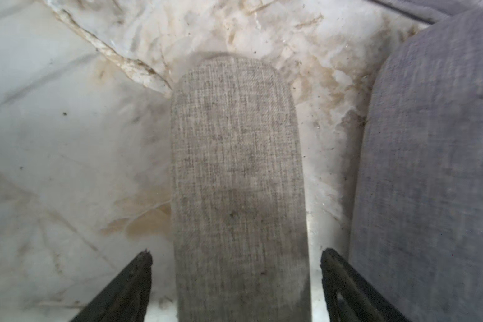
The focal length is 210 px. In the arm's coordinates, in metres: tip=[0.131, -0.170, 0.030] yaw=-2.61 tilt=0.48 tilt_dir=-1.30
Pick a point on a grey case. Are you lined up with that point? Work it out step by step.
Grey case: at (234, 159)
Spot straight below the gripper: (235, 261)
Error right in the picture ≈ -0.001 m
Error up in the picture ≈ 0.044 m
Picture right, in the arm's axes = (cos(yaw), sin(yaw)) = (cos(-2.61), sin(-2.61)) = (-0.862, -0.507)
Picture up, in the arm's axes = (-sin(yaw), cos(yaw)) = (0.507, -0.862)
Move = error right * picture right + error up * picture up = -0.001 * (-0.862, -0.507) + 0.044 * (0.507, -0.862) = (0.023, -0.037) m
Goal = tip + move = (0.131, -0.170) + (0.023, -0.037) = (0.154, -0.207) m
Distance to move = sqrt(0.023^2 + (-0.037)^2) = 0.044 m
Lined up (within 0.02 m)? 0.044 >= 0.02, so no
